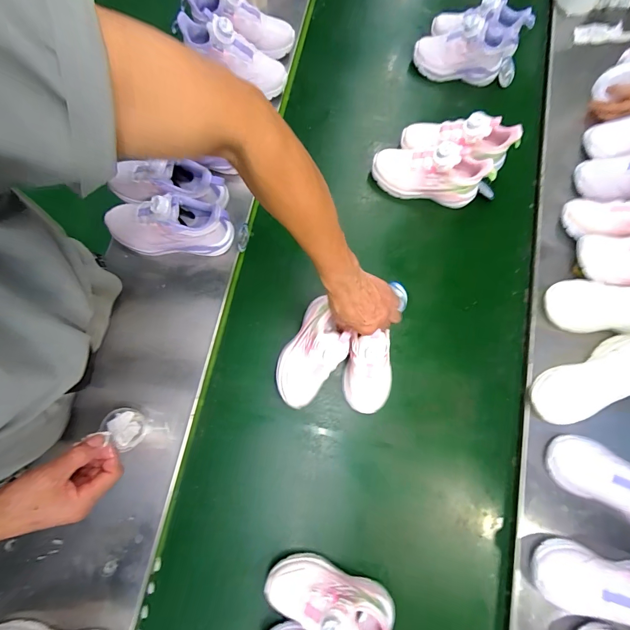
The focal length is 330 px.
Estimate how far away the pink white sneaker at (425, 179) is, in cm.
66.0
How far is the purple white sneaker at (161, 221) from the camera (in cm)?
58.3
